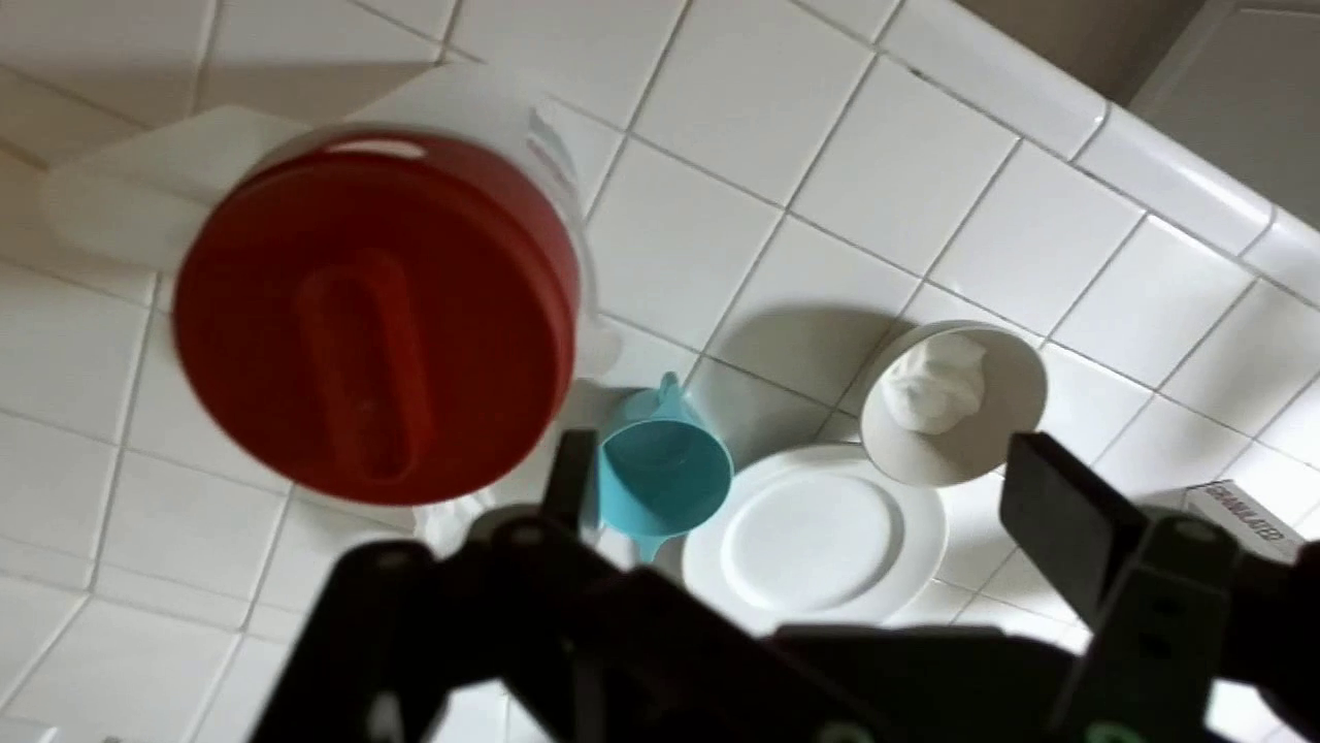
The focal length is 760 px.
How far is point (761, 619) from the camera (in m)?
0.630
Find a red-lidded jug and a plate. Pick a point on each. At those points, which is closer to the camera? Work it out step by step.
Red-lidded jug: pixel (376, 320), depth: about 21.7 cm
Plate: pixel (810, 543), depth: about 60.5 cm
Depths: 21.7 < 60.5
Answer: red-lidded jug
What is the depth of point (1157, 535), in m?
0.115
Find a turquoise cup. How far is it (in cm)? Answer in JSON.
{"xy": [664, 475], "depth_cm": 55.6}
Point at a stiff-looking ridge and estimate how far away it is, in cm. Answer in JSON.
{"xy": [368, 372], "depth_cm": 22.5}
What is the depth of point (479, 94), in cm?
40.9
